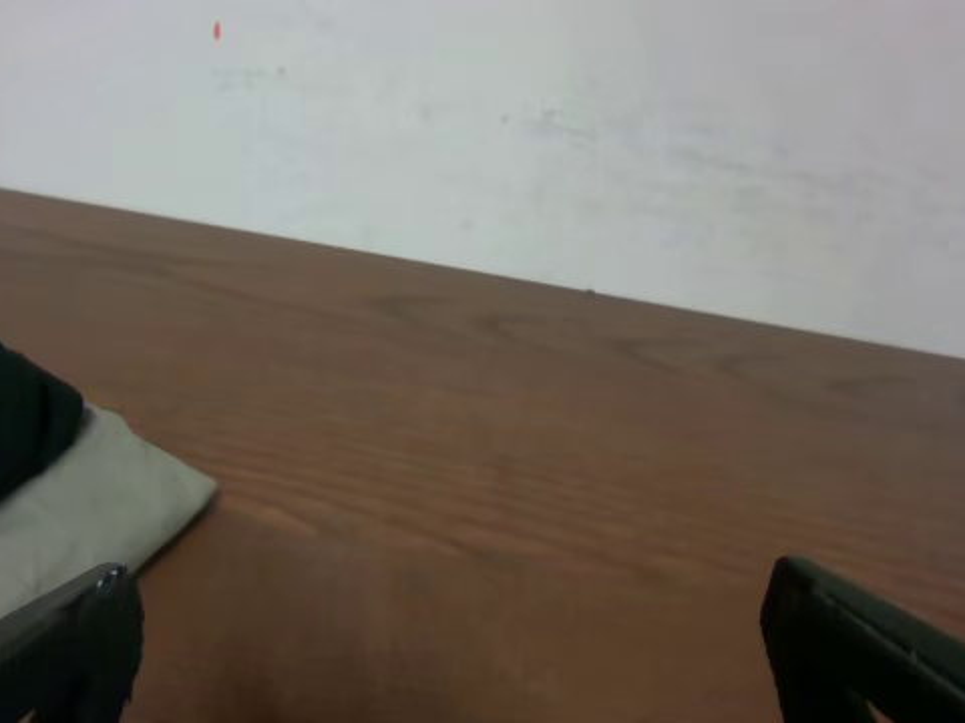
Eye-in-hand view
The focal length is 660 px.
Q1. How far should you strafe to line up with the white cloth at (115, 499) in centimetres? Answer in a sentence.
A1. The side offset from the fingertips to the white cloth at (115, 499) works out to 13.4 centimetres left.

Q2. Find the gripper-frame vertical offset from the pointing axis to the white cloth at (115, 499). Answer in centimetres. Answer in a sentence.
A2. The up/down move of the end effector in its own frame that lines it up with the white cloth at (115, 499) is 9.8 centimetres down.

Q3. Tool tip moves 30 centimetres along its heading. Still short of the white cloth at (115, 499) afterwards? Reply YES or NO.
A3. NO.

